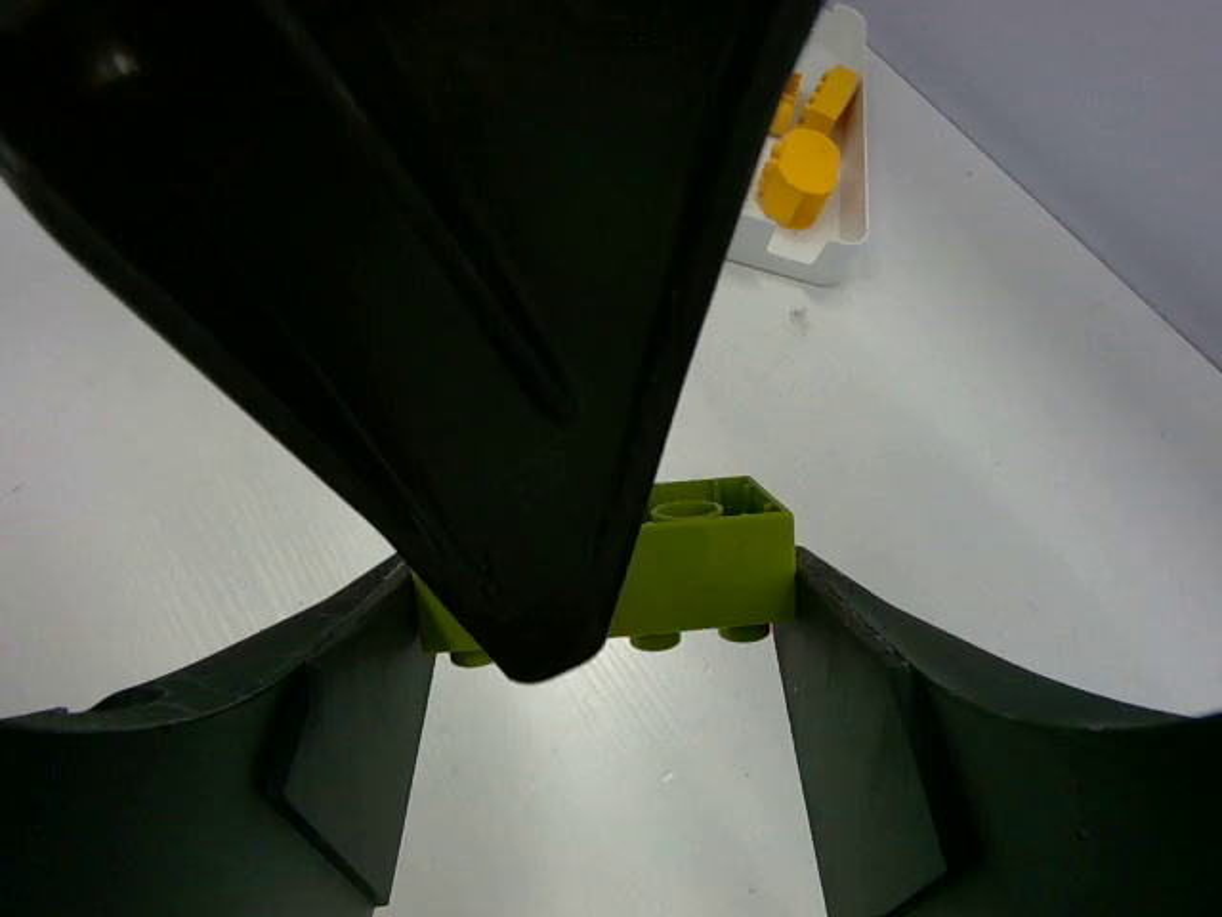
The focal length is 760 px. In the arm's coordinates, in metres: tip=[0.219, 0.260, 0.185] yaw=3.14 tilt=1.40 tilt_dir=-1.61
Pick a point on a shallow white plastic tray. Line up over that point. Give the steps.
Shallow white plastic tray: at (816, 256)
Where the gripper would land: (518, 736)
Gap right in the image ≈ 0.160 m
Gap up in the image ≈ 0.275 m
Image right, in the arm's axes = (cos(yaw), sin(yaw)) = (cos(3.14), sin(3.14)) = (-1.000, 0.002)
Image up, in the arm's axes = (-sin(yaw), cos(yaw)) = (-0.002, -1.000)
Move = gap right × image right + gap up × image up = 0.160 × (-1.000, 0.002) + 0.275 × (-0.002, -1.000) = (-0.161, -0.275) m
Target = tip + move = (0.219, 0.260) + (-0.161, -0.275) = (0.058, -0.015) m
Length of the move = √((-0.161)² + (-0.275)²) = 0.319 m
Lined up to begin with (within 0.02 m)? 0.319 ≥ 0.02, so no
